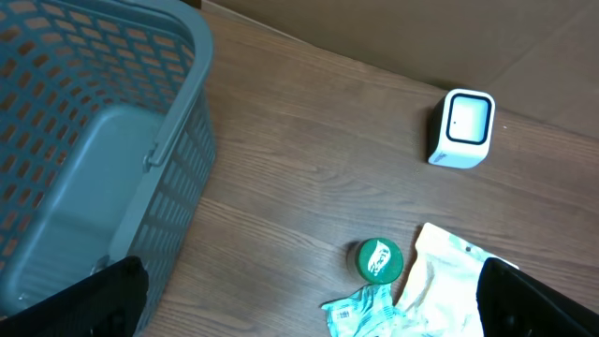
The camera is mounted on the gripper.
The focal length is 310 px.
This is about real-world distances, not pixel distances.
Going straight from pixel [579, 80] to pixel [215, 101] covers 25.2 inches.
The range from the camera to pixel [181, 285] is 19.2 inches.
In the depth comparison of pixel [435, 223] and pixel [431, 79], the closer one is pixel [435, 223].
The z-distance from the camera to pixel [215, 101] is 23.3 inches.
Seen from the camera, pixel [579, 80] lies at a depth of 19.9 inches.
From where the picture was taken, pixel [544, 180] is about 22.8 inches away.
